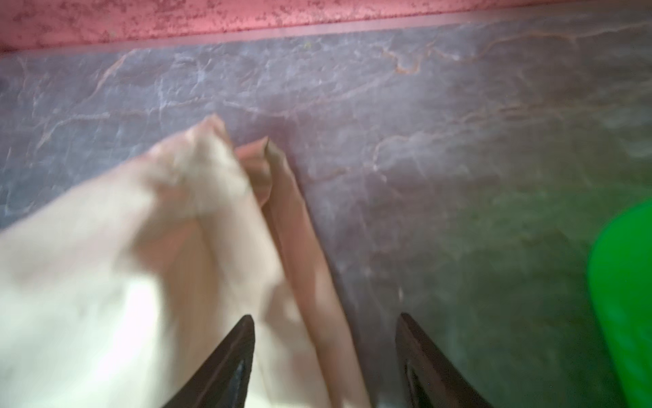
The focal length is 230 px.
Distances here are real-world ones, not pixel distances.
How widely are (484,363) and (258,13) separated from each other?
25.5 centimetres

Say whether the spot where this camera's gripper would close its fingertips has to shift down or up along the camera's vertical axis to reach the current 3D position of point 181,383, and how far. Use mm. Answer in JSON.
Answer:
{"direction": "down", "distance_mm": 22}

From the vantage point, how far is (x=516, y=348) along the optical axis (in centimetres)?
9.5

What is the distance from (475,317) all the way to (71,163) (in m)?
0.29

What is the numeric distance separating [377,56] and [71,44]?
313mm

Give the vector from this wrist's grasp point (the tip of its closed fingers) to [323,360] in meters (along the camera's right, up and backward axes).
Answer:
(0.002, -0.021, -0.014)

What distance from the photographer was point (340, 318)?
0.366 feet

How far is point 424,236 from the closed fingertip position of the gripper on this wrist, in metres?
0.07

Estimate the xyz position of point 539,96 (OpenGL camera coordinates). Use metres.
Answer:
(0.115, 0.051, -0.121)

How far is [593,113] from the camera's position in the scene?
0.11 meters

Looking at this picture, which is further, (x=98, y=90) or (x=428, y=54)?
(x=98, y=90)

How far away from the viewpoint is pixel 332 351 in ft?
0.36

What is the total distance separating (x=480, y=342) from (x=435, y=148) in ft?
0.29

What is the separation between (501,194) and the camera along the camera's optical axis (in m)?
0.11

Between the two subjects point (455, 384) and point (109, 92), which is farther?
point (109, 92)

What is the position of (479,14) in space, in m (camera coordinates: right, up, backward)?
(0.098, 0.107, -0.142)

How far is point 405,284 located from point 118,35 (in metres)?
0.31

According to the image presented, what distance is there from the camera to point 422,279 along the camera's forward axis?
109 millimetres

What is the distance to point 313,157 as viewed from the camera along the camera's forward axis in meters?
0.14

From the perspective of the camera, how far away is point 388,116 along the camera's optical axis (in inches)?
5.33

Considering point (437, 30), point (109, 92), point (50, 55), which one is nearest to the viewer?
point (437, 30)

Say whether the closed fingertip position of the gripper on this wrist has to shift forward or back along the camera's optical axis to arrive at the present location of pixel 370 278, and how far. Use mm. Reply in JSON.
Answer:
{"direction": "forward", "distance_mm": 19}

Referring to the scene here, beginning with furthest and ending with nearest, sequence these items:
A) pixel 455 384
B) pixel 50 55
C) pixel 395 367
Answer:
pixel 50 55, pixel 395 367, pixel 455 384

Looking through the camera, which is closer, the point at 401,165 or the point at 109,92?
the point at 401,165

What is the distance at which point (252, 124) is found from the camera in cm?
15.5

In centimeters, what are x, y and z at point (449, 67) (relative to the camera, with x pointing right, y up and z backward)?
(7.6, 7.3, -13.6)

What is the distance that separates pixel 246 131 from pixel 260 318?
0.354 feet
